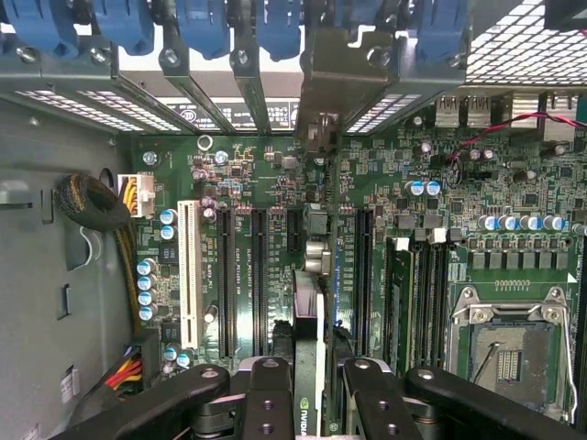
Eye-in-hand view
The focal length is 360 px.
deeper of the spot at pixel <278, 163> and the spot at pixel <555, 19>: The spot at pixel <278, 163>.
the spot at pixel <503, 196> depth estimate: 218 millimeters.
depth reading for the spot at pixel <130, 414>: 79 millimeters.
measured distance the spot at pixel <108, 296> to the spot at pixel <555, 19>: 217 millimeters.
